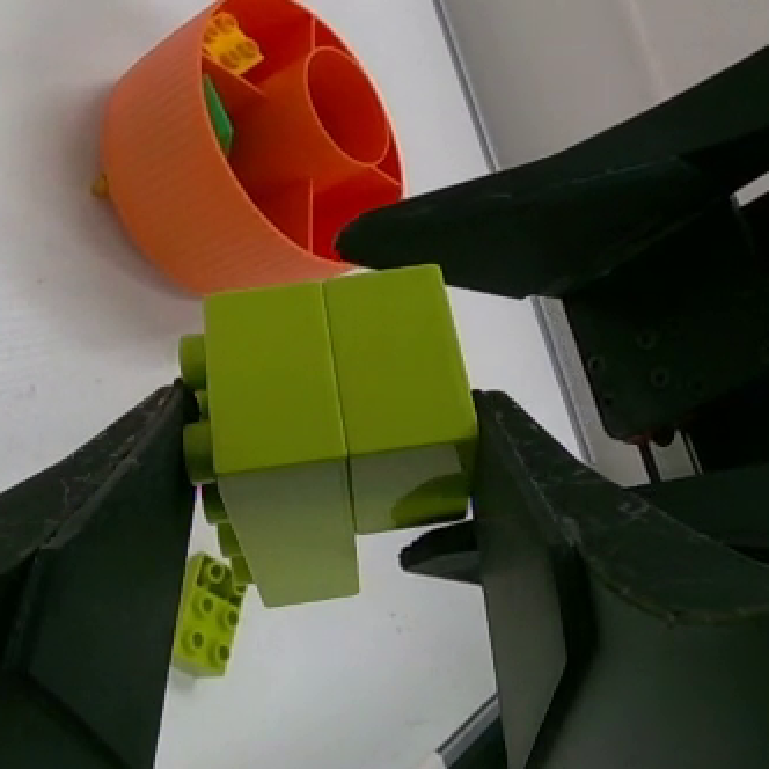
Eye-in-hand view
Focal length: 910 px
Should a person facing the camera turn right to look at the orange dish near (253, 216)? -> yes
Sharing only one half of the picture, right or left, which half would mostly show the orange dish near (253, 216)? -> left
